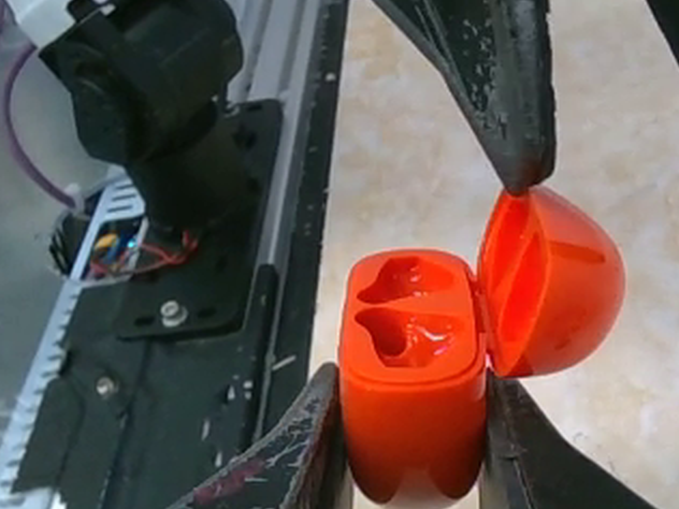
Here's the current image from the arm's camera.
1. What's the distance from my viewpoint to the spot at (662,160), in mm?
450 millimeters
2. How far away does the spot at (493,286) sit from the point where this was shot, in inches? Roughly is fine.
5 inches
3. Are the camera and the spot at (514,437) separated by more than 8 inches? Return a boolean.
false
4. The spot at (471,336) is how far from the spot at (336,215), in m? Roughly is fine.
0.38 meters
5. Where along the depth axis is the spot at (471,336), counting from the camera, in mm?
117 millimeters
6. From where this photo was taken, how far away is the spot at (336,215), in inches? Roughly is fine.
20 inches
